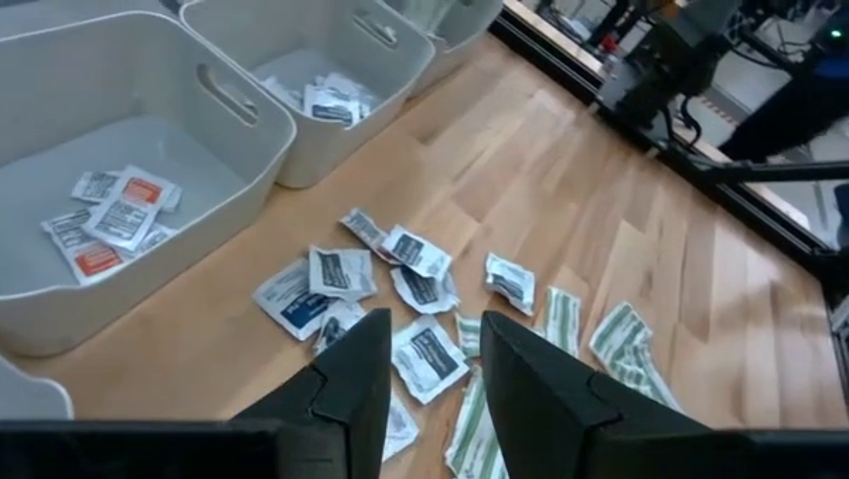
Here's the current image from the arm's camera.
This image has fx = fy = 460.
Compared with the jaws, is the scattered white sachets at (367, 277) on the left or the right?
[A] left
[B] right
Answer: A
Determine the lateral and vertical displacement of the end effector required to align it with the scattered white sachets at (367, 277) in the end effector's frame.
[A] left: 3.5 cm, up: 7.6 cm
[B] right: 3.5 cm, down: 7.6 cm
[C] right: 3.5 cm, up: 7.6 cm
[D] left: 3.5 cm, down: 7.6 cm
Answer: D
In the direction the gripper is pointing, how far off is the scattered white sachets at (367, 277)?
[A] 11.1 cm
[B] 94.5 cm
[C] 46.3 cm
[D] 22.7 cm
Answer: D
